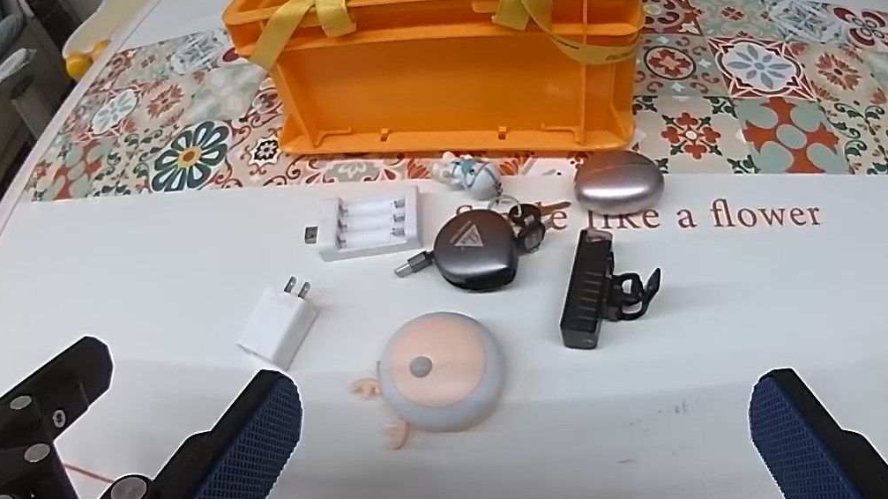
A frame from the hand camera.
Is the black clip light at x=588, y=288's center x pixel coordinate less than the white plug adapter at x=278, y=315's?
no
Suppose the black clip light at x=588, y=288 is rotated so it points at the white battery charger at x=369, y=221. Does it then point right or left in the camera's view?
left
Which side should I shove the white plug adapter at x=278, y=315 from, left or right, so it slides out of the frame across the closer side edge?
right
